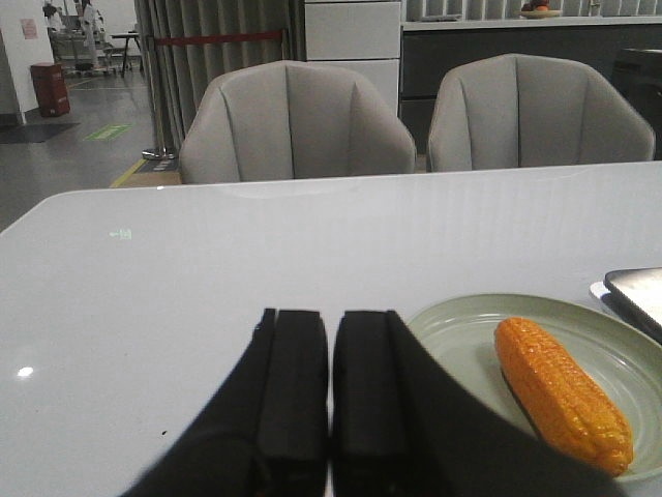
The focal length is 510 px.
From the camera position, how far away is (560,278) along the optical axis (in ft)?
1.75

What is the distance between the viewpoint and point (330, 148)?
112.3 centimetres

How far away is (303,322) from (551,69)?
1243 millimetres

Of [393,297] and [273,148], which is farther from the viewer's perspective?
[273,148]

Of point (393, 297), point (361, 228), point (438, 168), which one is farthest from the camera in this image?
point (438, 168)

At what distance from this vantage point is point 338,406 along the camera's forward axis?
0.271 feet

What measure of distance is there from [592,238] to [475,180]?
0.26 meters

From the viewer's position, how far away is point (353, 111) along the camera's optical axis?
1101mm

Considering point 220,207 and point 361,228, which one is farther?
point 220,207

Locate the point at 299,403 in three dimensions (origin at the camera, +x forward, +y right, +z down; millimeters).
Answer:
(81, -5, 28)

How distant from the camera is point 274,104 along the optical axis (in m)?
1.12

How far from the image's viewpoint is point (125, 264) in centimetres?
58.9

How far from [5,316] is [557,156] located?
109.6 centimetres

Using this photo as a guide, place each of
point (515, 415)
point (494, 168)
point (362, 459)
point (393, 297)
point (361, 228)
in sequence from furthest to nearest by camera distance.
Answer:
1. point (494, 168)
2. point (361, 228)
3. point (393, 297)
4. point (515, 415)
5. point (362, 459)

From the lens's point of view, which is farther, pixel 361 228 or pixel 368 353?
pixel 361 228

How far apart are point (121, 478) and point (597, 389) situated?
29.5cm

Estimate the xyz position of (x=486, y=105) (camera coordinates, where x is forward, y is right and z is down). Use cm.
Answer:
(115.5, 35.1, -27.3)

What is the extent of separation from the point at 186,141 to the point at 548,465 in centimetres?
101.9

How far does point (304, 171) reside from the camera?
3.765 ft

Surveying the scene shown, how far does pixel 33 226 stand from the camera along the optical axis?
2.314 feet

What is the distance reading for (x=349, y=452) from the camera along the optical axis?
2.89 inches

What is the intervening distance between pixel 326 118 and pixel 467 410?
1.08 meters

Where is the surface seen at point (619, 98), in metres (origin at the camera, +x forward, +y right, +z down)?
(1.103, 0.619, -0.272)
